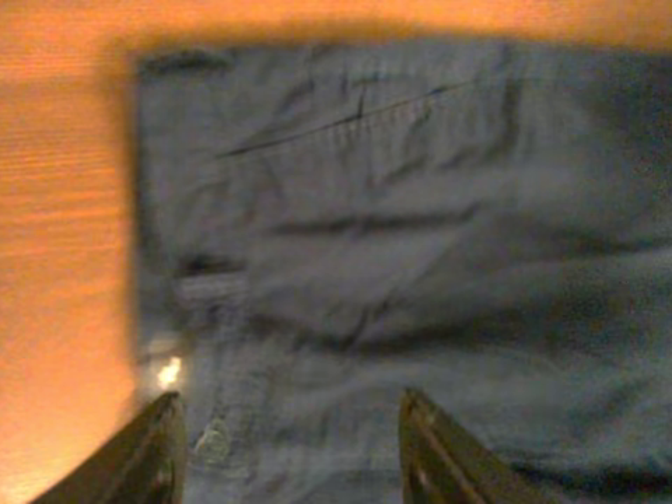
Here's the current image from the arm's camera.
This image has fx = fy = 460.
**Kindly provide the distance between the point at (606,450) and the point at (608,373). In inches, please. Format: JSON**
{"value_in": 2.2}

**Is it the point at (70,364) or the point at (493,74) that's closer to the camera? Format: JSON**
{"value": "point at (70,364)"}

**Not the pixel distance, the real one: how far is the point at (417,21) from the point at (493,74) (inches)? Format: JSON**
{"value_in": 2.5}

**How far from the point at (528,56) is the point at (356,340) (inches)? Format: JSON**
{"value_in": 8.9}

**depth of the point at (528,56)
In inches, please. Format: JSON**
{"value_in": 12.7}

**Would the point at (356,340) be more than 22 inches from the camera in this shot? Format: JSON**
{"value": false}

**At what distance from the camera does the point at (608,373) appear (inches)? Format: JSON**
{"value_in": 13.3}

